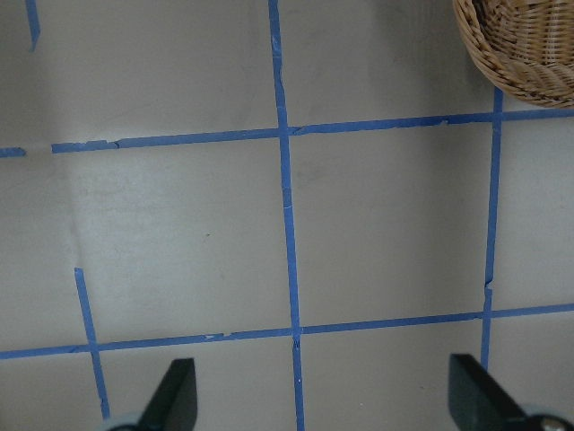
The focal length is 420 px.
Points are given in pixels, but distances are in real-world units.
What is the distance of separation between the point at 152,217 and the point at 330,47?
26.6 cm

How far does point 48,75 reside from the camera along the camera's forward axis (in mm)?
428

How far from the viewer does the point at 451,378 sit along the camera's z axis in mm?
142

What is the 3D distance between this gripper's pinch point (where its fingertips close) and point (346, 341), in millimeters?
373

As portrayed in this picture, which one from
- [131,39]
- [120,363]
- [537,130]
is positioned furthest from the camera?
[120,363]

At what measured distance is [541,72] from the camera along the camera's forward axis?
0.421m

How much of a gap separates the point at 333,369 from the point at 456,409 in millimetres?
405

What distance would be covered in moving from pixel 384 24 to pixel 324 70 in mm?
76

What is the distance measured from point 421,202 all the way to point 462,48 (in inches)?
6.64

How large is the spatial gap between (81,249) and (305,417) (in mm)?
347

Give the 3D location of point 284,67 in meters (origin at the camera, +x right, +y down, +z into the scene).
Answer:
(-0.004, -0.154, 0.435)

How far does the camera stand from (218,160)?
45.5cm

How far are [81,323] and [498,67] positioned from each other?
1.716ft

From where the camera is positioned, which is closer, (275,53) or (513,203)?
(275,53)

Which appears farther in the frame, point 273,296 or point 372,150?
point 273,296

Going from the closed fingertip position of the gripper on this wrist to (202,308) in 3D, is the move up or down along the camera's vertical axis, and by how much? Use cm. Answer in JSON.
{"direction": "down", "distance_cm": 5.3}

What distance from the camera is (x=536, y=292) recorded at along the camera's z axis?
1.674ft

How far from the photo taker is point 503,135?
46.2 cm

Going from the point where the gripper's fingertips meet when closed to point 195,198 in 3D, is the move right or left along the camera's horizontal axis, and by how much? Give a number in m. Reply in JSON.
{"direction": "left", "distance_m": 0.115}

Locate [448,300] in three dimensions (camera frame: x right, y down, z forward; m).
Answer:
(0.195, 0.103, 0.507)

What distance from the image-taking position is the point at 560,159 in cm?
47.1

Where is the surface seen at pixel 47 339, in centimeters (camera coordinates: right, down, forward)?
(-29.0, 14.9, 49.9)

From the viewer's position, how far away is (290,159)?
0.458 metres

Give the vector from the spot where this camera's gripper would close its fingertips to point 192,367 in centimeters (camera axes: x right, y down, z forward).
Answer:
(-4.5, -0.5, -1.6)

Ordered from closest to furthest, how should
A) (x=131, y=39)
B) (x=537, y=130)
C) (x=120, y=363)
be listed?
(x=131, y=39) < (x=537, y=130) < (x=120, y=363)

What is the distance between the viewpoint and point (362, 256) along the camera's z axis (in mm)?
489
